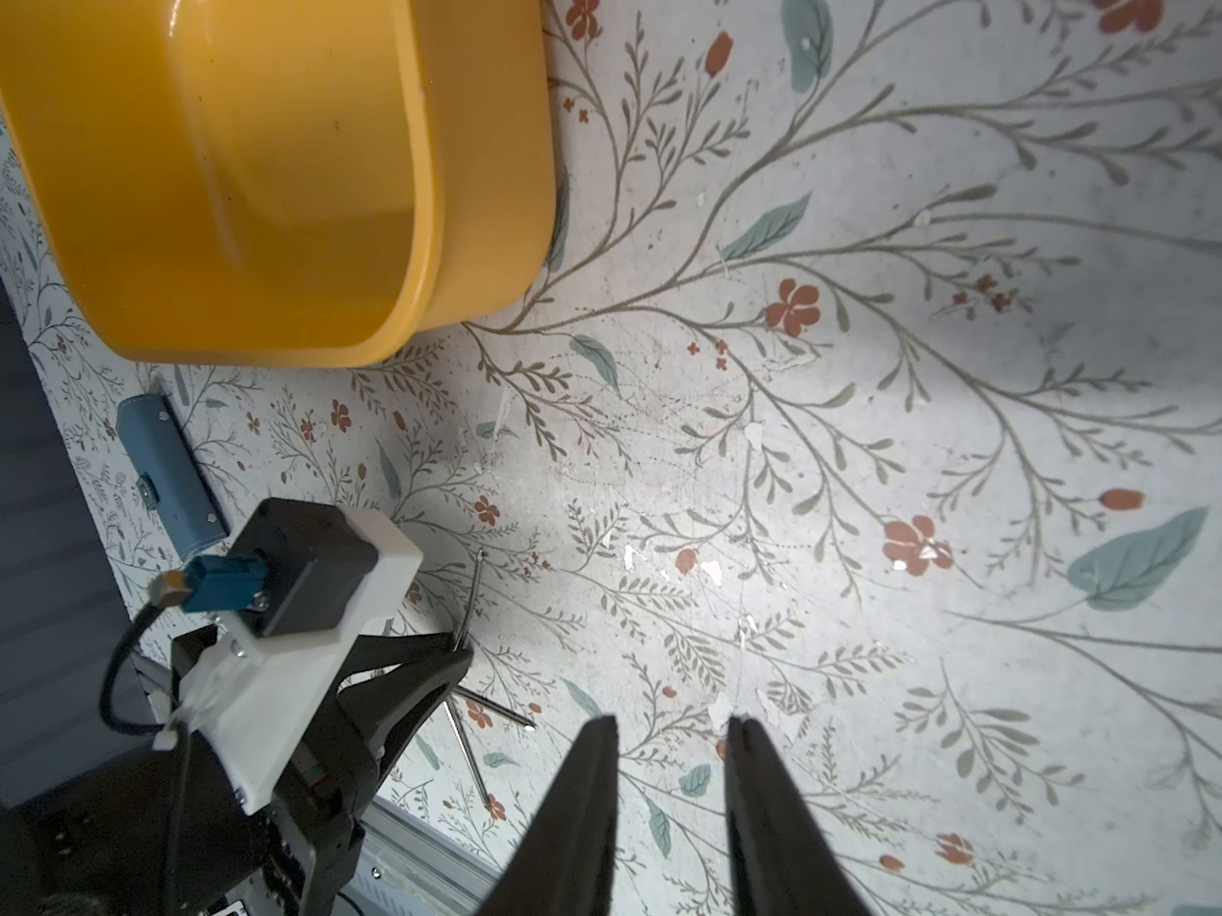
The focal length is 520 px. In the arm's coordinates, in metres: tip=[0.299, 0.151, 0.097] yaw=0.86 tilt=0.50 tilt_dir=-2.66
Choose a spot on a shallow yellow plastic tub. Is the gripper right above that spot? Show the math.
Shallow yellow plastic tub: at (292, 164)
Spot straight below the gripper: (804, 541)
Offset right in the image ≈ -0.241 m
Offset up in the image ≈ 0.125 m
Image right, in the arm's axes = (cos(yaw), sin(yaw)) = (cos(0.86), sin(0.86)) = (0.652, 0.758)
Image up, in the arm's axes = (-sin(yaw), cos(yaw)) = (-0.758, 0.652)
Move = offset right × image right + offset up × image up = -0.241 × (0.652, 0.758) + 0.125 × (-0.758, 0.652) = (-0.252, -0.101) m
New position = tip + move = (0.299, 0.151) + (-0.252, -0.101) = (0.047, 0.050) m
Distance to move = √((-0.252)² + (-0.101)²) = 0.271 m
Lined up (within 0.02 m)? 0.271 ≥ 0.02, so no
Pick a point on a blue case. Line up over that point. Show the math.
Blue case: at (169, 484)
Spot straight below the gripper: (804, 541)
Offset right in the image ≈ -0.433 m
Offset up in the image ≈ -0.048 m, after correcting for the viewing angle (in raw pixels, the point is above the landing spot)
Image right, in the arm's axes = (cos(yaw), sin(yaw)) = (cos(0.86), sin(0.86)) = (0.652, 0.758)
Image up, in the arm's axes = (-sin(yaw), cos(yaw)) = (-0.758, 0.652)
Move = offset right × image right + offset up × image up = -0.433 × (0.652, 0.758) + (-0.048) × (-0.758, 0.652) = (-0.246, -0.360) m
New position = tip + move = (0.299, 0.151) + (-0.246, -0.360) = (0.053, -0.209) m
Distance to move = √((-0.246)² + (-0.360)²) = 0.436 m
Lined up to begin with (within 0.02 m)? 0.436 ≥ 0.02, so no
